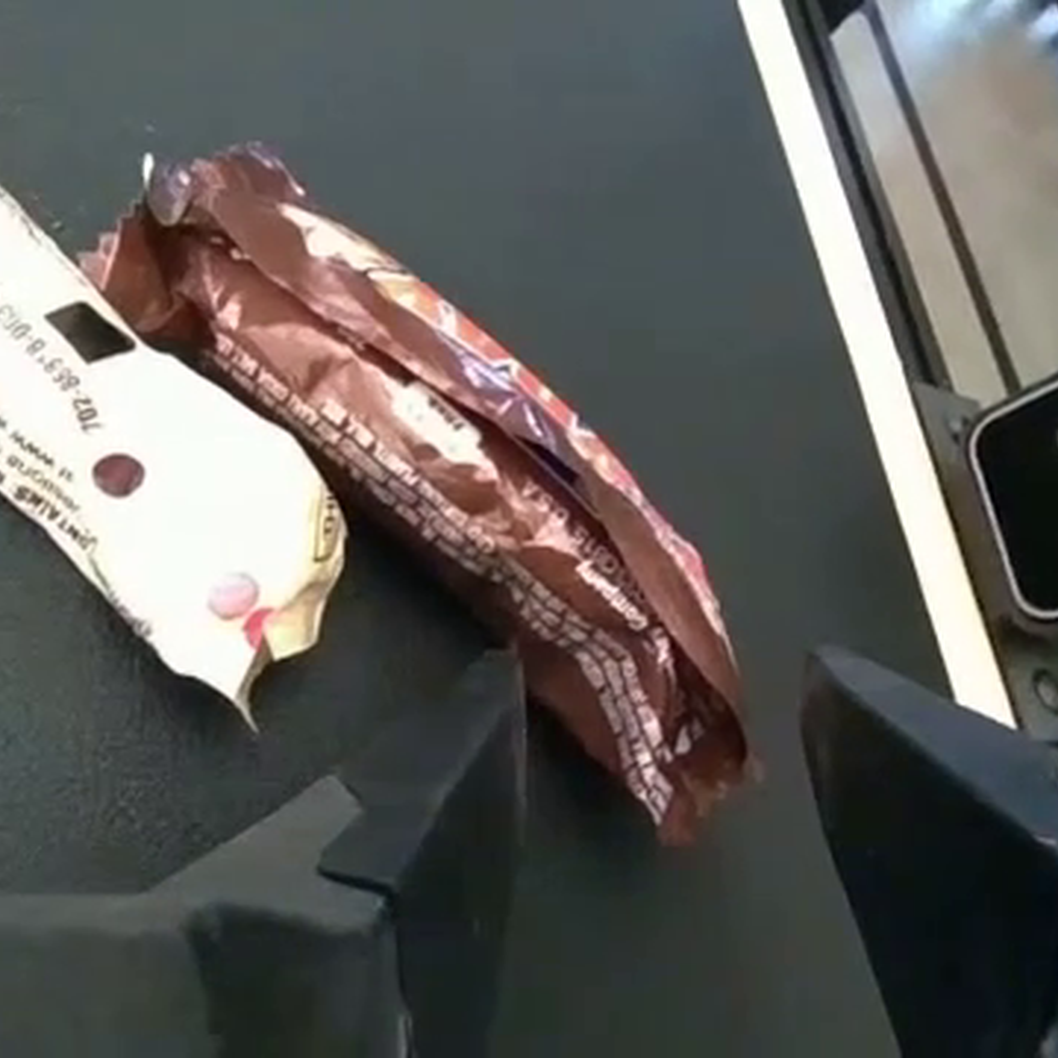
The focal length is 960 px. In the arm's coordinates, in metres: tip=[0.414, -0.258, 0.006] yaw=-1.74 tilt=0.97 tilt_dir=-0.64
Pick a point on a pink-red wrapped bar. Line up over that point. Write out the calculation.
Pink-red wrapped bar: at (477, 442)
Where the gripper would land: (657, 703)
Gap right in the image ≈ -0.028 m
Gap up in the image ≈ 0.022 m
Image right, in the arm's axes = (cos(yaw), sin(yaw)) = (cos(-1.74), sin(-1.74)) = (-0.168, -0.986)
Image up, in the arm's axes = (-sin(yaw), cos(yaw)) = (0.986, -0.168)
Move = gap right * image right + gap up * image up = -0.028 * (-0.168, -0.986) + 0.022 * (0.986, -0.168) = (0.026, 0.024) m
Goal = tip + move = (0.414, -0.258) + (0.026, 0.024) = (0.440, -0.234) m
Distance to move = sqrt(0.026^2 + 0.024^2) = 0.035 m
Already lined up (within 0.02 m)? 0.035 >= 0.02, so no
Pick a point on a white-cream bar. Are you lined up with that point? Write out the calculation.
White-cream bar: at (7, 327)
Where the gripper would land: (657, 703)
Gap right in the image ≈ -0.073 m
Gap up in the image ≈ 0.024 m
Image right, in the arm's axes = (cos(yaw), sin(yaw)) = (cos(-1.74), sin(-1.74)) = (-0.168, -0.986)
Image up, in the arm's axes = (-sin(yaw), cos(yaw)) = (0.986, -0.168)
Move = gap right * image right + gap up * image up = -0.073 * (-0.168, -0.986) + 0.024 * (0.986, -0.168) = (0.036, 0.068) m
Goal = tip + move = (0.414, -0.258) + (0.036, 0.068) = (0.450, -0.190) m
Distance to move = sqrt(0.036^2 + 0.068^2) = 0.077 m
Lined up (within 0.02 m)? 0.077 >= 0.02, so no
